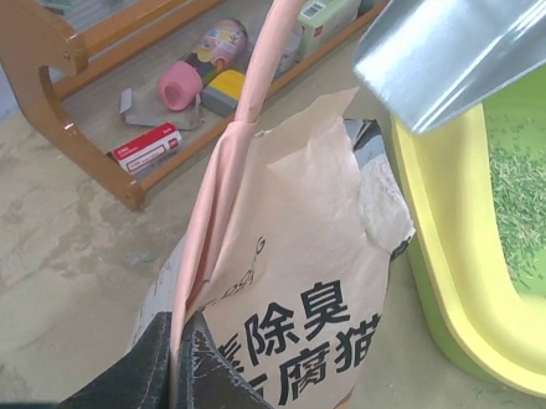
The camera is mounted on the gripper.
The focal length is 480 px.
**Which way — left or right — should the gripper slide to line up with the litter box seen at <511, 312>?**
right

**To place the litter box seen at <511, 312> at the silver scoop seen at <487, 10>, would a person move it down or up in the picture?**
up

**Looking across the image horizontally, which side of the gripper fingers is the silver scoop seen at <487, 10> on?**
right

